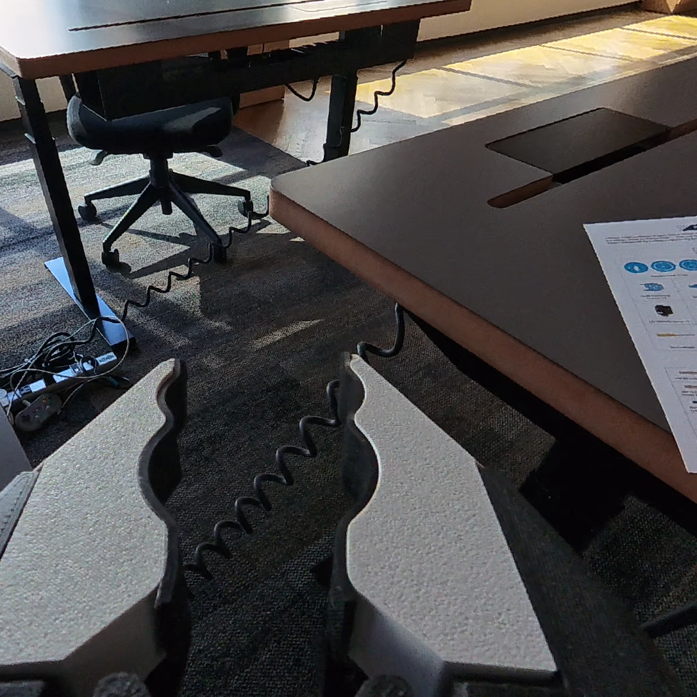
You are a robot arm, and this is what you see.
the surface at (x=177, y=380) range from camera = 0.12 m.
foreground pick, the surface at (x=192, y=187) vs the surface at (x=635, y=662) = The surface at (x=635, y=662).
estimated depth of the surface at (x=333, y=668) = 0.86 m.
range to the surface at (x=508, y=56) = 4.43 m.
